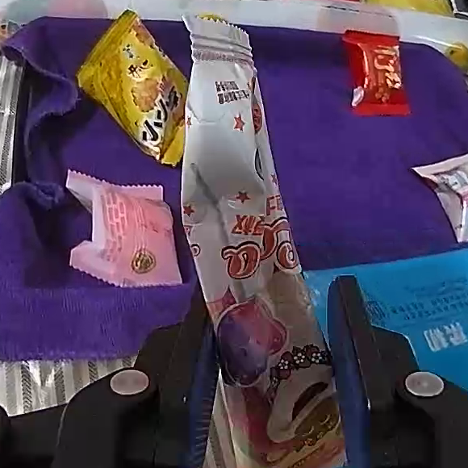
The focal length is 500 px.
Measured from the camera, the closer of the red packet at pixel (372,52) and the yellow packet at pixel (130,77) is the yellow packet.
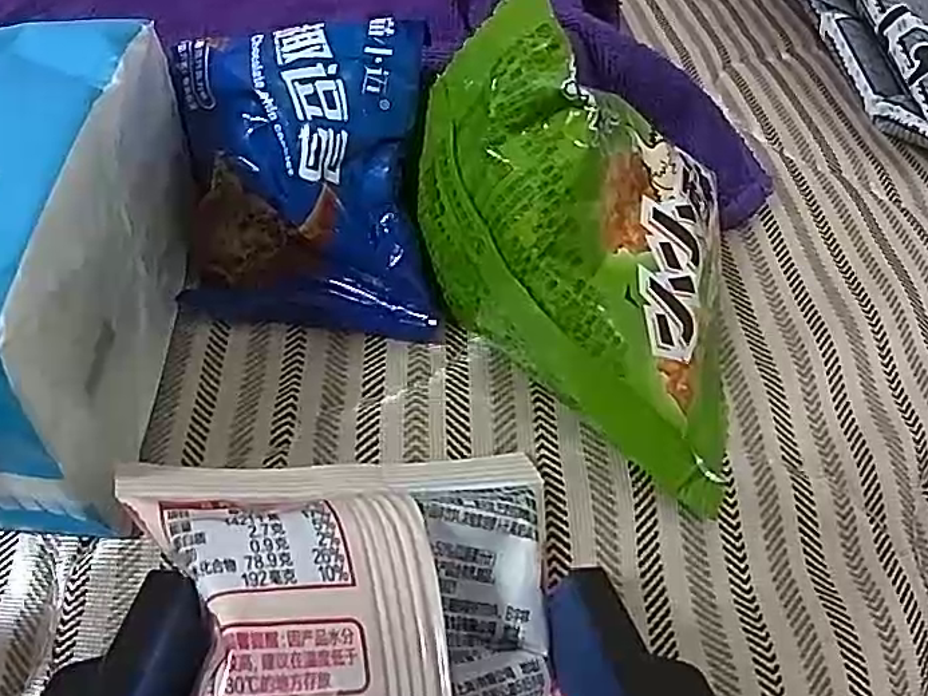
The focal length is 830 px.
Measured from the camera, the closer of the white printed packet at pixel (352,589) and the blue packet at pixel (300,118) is the white printed packet.
